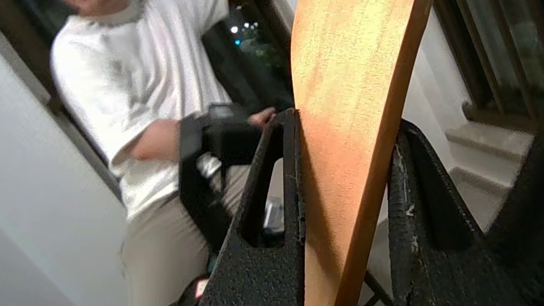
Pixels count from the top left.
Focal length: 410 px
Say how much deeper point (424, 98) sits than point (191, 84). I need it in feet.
1.5 ft

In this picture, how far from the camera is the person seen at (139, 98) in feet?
3.2 ft

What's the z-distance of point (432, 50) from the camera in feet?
4.7 ft

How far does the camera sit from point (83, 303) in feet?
4.5 ft

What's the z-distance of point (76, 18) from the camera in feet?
3.3 ft

